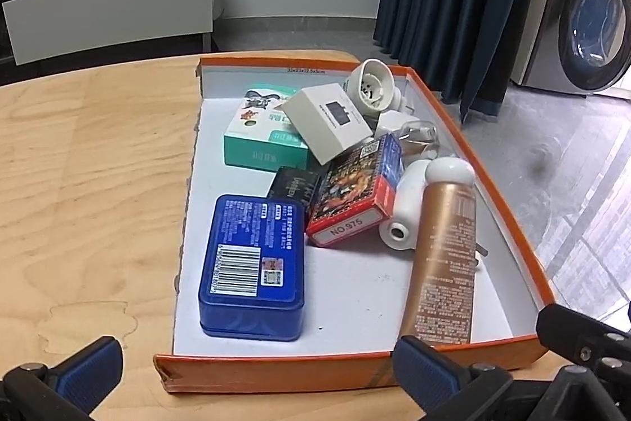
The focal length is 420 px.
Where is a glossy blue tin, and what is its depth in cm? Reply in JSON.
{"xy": [253, 268], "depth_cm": 23.7}
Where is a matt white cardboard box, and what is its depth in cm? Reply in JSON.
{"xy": [326, 122], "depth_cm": 30.5}
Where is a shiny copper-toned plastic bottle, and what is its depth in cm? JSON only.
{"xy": [444, 254], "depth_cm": 22.7}
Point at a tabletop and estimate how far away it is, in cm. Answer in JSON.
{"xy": [25, 198], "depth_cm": 32.7}
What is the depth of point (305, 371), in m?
0.203
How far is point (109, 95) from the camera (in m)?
0.450
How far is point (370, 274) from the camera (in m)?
0.279
